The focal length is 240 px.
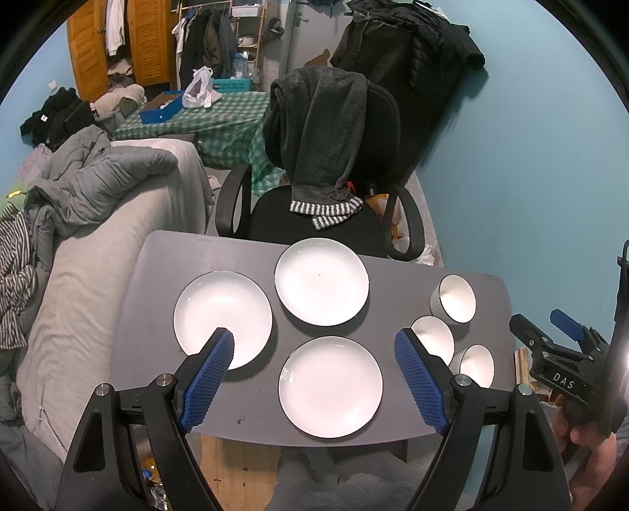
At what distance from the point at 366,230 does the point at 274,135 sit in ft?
1.41

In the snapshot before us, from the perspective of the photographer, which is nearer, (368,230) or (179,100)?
(368,230)

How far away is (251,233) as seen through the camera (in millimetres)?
720

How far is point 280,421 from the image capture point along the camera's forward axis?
32.3cm

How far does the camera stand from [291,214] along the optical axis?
0.78 meters

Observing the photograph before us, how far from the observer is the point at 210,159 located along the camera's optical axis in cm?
134.3

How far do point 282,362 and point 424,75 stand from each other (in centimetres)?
99.9

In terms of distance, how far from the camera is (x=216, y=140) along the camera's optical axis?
1251 mm

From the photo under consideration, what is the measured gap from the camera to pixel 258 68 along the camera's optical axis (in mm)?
1479

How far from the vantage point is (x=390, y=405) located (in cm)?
35.7

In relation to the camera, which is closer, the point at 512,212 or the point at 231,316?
the point at 231,316

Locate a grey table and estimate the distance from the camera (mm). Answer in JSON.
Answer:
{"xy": [244, 412], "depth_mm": 321}

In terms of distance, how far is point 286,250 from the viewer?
1.396 ft

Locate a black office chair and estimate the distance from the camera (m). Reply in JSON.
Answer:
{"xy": [295, 226], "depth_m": 0.761}

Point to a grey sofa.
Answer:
[98, 244]

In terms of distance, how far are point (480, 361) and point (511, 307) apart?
0.25m

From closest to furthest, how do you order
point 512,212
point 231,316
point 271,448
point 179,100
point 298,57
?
1. point 231,316
2. point 512,212
3. point 271,448
4. point 179,100
5. point 298,57

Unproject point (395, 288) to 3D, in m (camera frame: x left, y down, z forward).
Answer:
(-0.172, 0.050, 0.470)

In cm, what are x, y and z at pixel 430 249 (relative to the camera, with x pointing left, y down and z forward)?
(-48.3, -6.0, 89.1)
